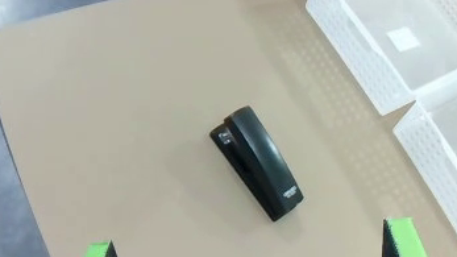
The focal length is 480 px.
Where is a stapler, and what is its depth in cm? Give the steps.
Location: (257, 164)
Endpoints: (226, 116), (293, 208)
Apparent size = √((293 − 226)² + (208 − 116)²) = 114 px
Actual size ≈ 11.4 cm
Distance = focal length × actual size ÷ apparent size = 480 × 11.4 ÷ 114 = 48.0 cm
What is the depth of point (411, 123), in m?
0.550
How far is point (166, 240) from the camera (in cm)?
45.0
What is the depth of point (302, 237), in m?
0.487
